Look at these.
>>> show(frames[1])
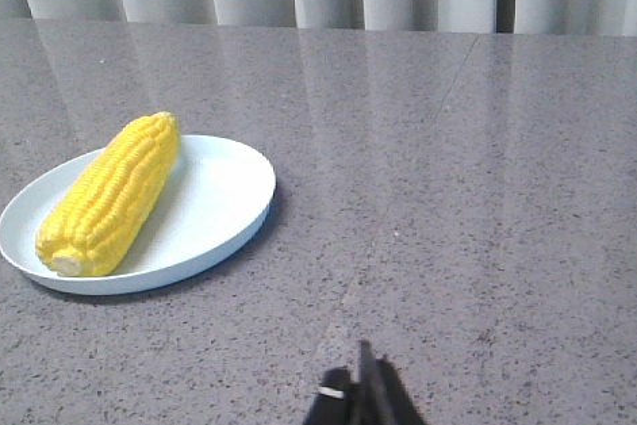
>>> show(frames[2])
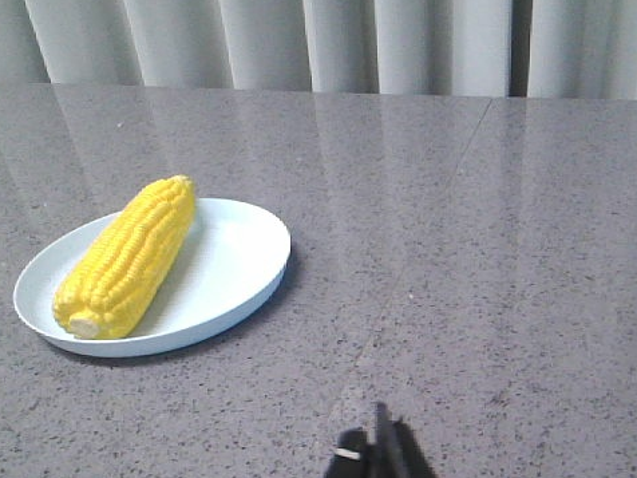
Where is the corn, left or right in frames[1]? left
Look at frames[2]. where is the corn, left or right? left
